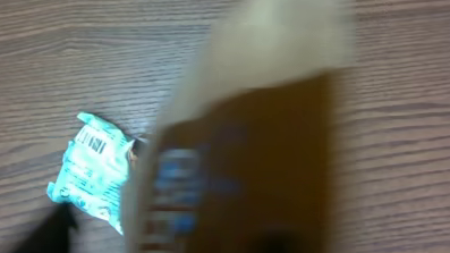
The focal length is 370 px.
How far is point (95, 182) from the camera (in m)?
0.307
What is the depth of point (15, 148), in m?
0.327
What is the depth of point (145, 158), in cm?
31.7
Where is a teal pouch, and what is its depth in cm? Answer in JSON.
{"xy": [95, 168], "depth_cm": 30.9}
